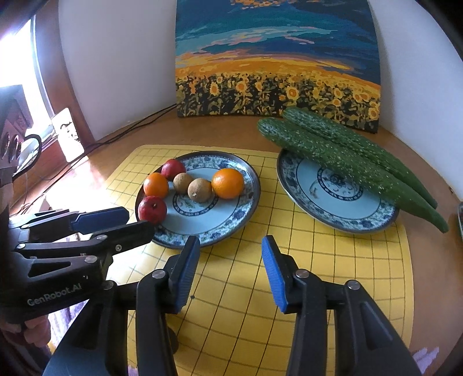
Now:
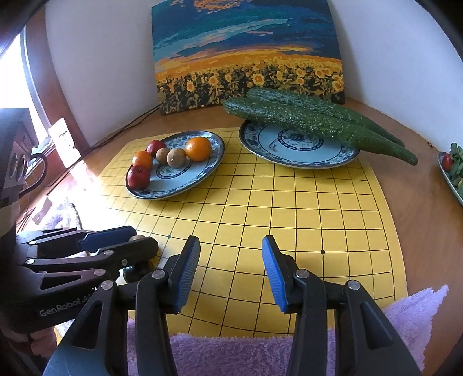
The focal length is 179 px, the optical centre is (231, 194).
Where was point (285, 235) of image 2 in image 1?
hidden
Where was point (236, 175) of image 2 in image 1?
[272, 225]
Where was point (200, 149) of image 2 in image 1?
[231, 186]
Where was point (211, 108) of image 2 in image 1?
[236, 118]
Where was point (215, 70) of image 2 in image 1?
[245, 75]
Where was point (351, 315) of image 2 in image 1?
on the gripper
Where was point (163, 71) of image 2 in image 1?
[185, 68]
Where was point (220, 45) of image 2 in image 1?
[254, 47]
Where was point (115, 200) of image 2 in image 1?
hidden
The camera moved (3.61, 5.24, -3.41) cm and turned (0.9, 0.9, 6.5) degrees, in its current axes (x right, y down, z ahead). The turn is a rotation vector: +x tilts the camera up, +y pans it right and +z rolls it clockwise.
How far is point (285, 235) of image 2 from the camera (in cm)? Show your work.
In image 1: hidden, so can't triangulate
Estimated depth ≈ 14.8 cm
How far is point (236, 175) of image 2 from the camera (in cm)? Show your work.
In image 1: (272, 225)
Lens distortion: small
Corrected for the turn = (272, 225) rotated by (-0.9, -0.9, -6.5) degrees = (273, 223)
Parallax in y = 223 − 175 = 48 px
Pixels from centre = 223 − 194 = 29 px
Depth = (focal length × move down − pixels from centre × move ahead) ÷ parallax = (179 × 5.24 − 29 × (-3.41)) ÷ 48 = (937.96 − (-98.89)) ÷ 48 = 1036.85 ÷ 48 = 21.6 cm
